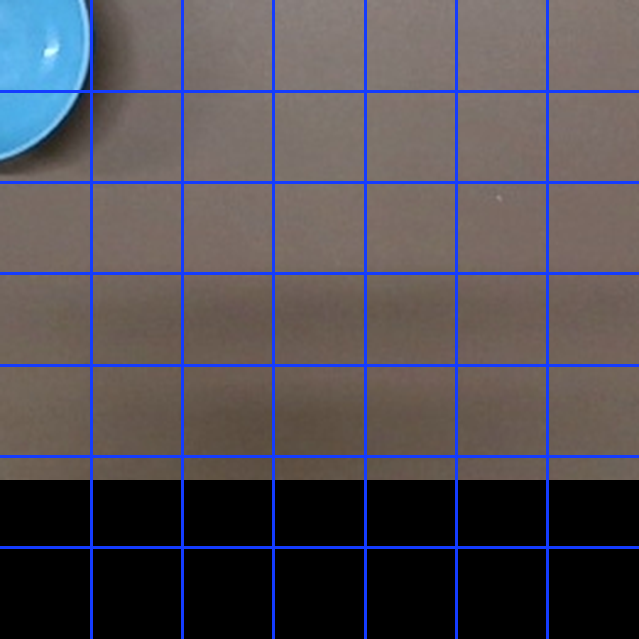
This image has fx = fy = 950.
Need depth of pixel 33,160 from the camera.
Roughly 557 millimeters from the viewpoint.
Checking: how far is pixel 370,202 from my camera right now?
I'd say 555 millimeters.
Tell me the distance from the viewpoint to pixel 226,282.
Estimated at 565 millimeters.
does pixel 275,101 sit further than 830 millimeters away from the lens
no
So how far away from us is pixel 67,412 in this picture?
Around 579 millimeters.
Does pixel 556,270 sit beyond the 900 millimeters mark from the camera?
no
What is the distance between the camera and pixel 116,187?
I'd estimate 558 millimeters.
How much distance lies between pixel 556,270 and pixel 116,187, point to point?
Estimated: 263 millimeters.
